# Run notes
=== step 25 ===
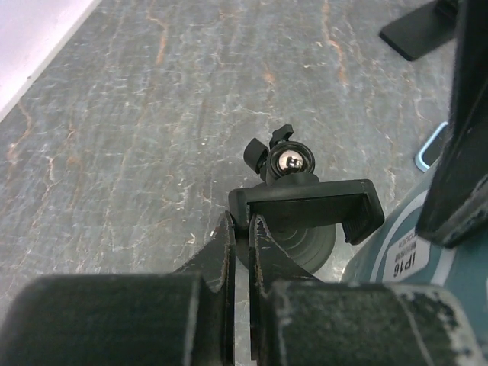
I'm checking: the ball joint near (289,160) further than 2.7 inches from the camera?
Yes.
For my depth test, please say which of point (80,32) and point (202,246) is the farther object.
Point (80,32).
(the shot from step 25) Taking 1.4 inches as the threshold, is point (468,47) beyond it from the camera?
Yes.
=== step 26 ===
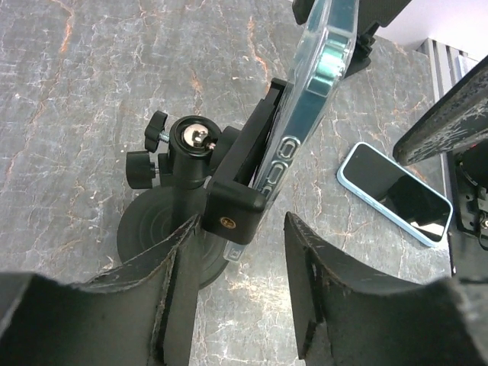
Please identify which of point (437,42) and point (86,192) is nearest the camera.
Point (86,192).
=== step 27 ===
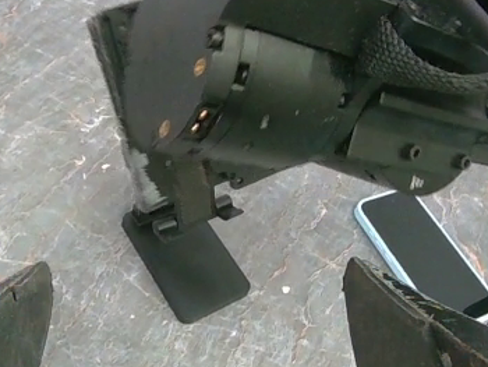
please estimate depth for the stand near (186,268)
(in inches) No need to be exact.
Around 18 inches.
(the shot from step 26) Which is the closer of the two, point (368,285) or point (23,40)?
Point (368,285).
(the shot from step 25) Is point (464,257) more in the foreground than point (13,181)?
Yes.
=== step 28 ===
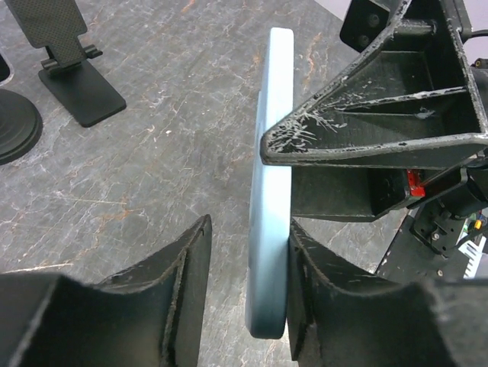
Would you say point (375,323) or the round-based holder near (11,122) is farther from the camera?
The round-based holder near (11,122).
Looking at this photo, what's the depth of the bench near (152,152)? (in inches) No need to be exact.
Around 16 inches.
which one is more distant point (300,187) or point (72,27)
Point (72,27).
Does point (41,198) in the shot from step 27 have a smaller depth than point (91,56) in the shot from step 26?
No.
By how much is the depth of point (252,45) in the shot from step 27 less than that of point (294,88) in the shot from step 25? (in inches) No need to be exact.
11 inches.
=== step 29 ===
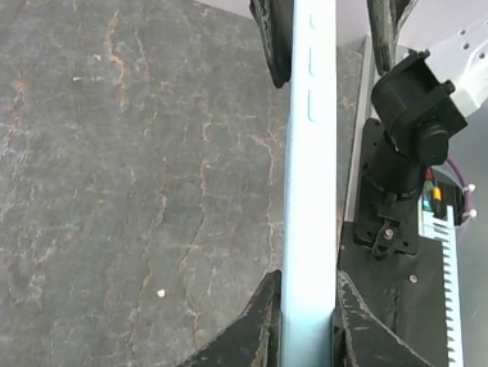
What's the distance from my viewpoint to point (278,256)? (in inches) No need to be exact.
Around 19 inches.
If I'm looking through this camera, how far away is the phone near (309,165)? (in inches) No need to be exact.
Around 5 inches.
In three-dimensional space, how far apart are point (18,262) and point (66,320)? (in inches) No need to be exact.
Around 3 inches.
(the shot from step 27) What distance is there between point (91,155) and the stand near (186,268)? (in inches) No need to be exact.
Around 6 inches.
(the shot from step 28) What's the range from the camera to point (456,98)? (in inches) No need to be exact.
Around 4 inches.
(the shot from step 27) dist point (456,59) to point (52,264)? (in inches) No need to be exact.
Around 14 inches.
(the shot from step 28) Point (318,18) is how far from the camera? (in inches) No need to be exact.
Around 26 inches.
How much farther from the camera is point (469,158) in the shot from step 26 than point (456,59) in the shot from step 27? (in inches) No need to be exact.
10 inches.
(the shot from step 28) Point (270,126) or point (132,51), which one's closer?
Point (270,126).
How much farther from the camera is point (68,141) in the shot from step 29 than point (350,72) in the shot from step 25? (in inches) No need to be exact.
5 inches.
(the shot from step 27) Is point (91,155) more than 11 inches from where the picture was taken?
Yes.
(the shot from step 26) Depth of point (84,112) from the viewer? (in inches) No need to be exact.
Around 13 inches.
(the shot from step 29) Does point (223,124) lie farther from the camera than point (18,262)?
Yes.
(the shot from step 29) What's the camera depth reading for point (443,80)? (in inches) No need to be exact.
Around 17 inches.
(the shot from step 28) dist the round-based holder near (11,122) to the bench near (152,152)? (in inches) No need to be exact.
Around 7 inches.
